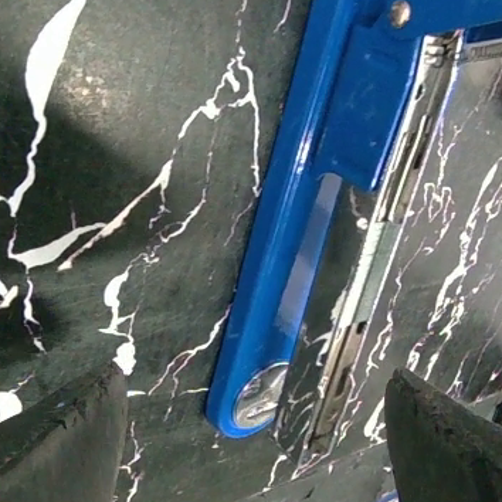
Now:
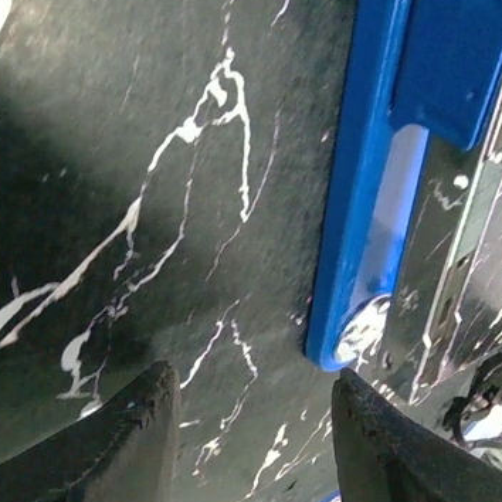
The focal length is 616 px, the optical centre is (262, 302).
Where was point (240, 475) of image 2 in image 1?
[259, 461]
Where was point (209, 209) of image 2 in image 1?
[226, 180]
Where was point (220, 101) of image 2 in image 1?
[235, 88]
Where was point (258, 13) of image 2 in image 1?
[263, 21]
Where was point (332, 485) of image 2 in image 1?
out of view
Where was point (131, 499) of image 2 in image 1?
on the gripper
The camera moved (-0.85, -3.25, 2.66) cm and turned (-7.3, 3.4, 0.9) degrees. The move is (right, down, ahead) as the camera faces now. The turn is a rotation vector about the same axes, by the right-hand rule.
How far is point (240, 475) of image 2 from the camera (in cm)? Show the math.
Same point in image 1: (259, 461)
Lens distortion: small
Corrected for the turn = (259, 461) rotated by (7.3, -3.4, -0.9) degrees = (225, 380)
Disparity in y = 380 - 475 = -95 px
Pixels from centre = 380 - 302 = 78 px
Depth = (focal length · move down - pixels from centre · move ahead) / disparity = (616 · (-3.25) - 78 · 2.66) / (-95) = (-2002 - 207.48) / (-95) = -2209.48 / (-95) = 23.3 cm
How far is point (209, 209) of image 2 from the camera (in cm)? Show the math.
Same point in image 1: (226, 180)
Lens distortion: small
Corrected for the turn = (226, 180) rotated by (7.3, -3.4, -0.9) degrees = (185, 96)
Disparity in y = 96 - 209 = -113 px
Pixels from centre = 96 - 302 = -206 px
Depth = (focal length · move down - pixels from centre · move ahead) / disparity = (616 · (-3.25) - (-206) · 2.66) / (-113) = (-2002 - (-547.96)) / (-113) = -1454.04 / (-113) = 12.9 cm
